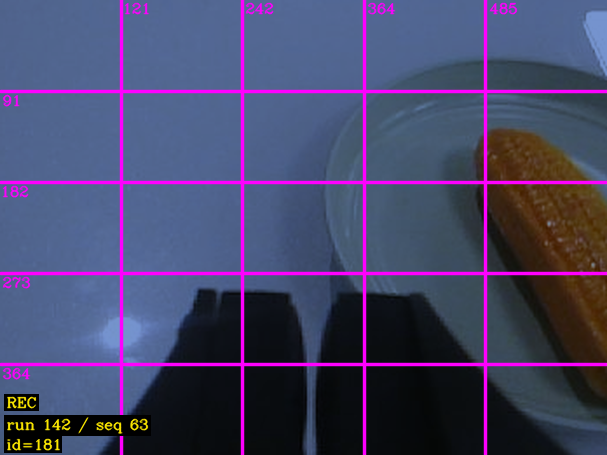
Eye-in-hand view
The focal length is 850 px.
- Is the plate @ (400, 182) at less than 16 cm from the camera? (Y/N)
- N
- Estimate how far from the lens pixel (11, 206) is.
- About 37.6 cm from the camera.
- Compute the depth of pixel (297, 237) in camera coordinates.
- I'd say 37.6 cm.
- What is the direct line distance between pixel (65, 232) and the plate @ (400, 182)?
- Around 14.9 cm, point to point.
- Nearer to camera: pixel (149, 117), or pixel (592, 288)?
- I'd say pixel (592, 288).
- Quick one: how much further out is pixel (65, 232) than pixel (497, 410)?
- That's about 28.3 cm.
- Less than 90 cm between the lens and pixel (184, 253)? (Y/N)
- Y
